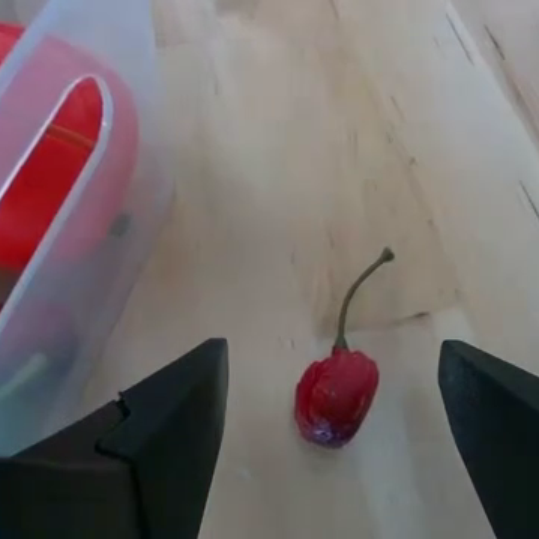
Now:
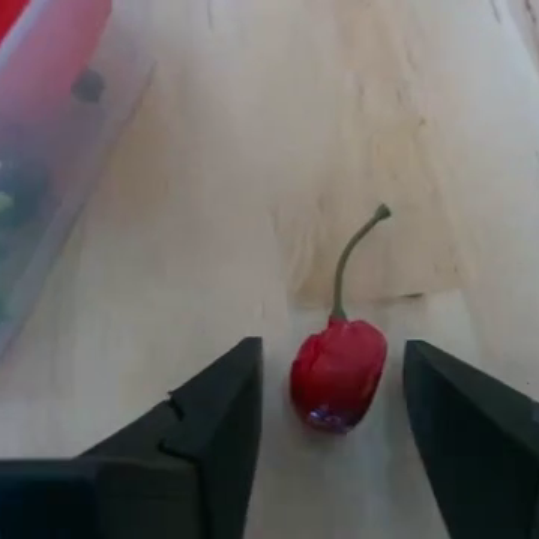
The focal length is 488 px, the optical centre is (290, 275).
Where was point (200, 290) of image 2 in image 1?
[236, 329]
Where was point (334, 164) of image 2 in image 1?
[339, 207]
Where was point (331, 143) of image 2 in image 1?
[334, 189]
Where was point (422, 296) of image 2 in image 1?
[428, 314]
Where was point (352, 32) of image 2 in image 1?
[342, 88]
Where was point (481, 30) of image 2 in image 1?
[456, 72]
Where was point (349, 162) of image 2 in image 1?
[352, 204]
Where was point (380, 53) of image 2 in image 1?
[369, 103]
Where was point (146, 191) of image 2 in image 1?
[181, 248]
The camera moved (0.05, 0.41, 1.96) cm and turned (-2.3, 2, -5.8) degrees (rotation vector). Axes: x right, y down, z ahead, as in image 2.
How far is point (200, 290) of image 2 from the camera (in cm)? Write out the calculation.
Match in image 1: (236, 329)
Lens distortion: small
Without the rotation = (236, 329) rotated by (2.3, -2, 5.8) degrees = (215, 303)
Disparity in x = 215 - 200 = 15 px
Pixels from centre = 215 - 290 = -75 px
Depth = (focal length * move right - pixels from centre * move ahead) / disparity = (488 * 0.05 - (-75) * 1.96) / 15 = (24.4 - (-147)) / 15 = 171.4 / 15 = 11.4 cm
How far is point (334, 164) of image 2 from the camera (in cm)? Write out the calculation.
Match in image 1: (339, 207)
Lens distortion: small
Without the rotation = (339, 207) rotated by (2.3, -2, 5.8) degrees = (330, 192)
Disparity in y = 192 - 164 = 28 px
Pixels from centre = 192 - 275 = -83 px
Depth = (focal length * move down - pixels from centre * move ahead) / disparity = (488 * 0.41 - (-83) * 1.96) / 28 = (200.08 - (-162.68)) / 28 = 362.76 / 28 = 13.0 cm
